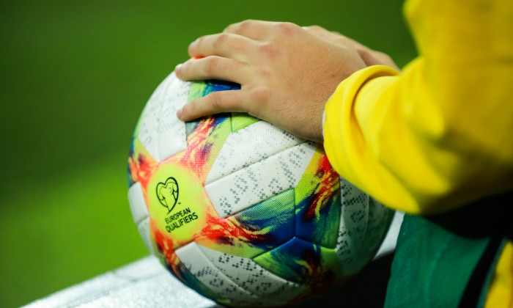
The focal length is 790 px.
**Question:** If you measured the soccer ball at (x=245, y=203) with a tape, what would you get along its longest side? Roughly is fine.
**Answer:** ~22 cm

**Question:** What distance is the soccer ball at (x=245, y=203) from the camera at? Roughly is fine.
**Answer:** ~64 cm

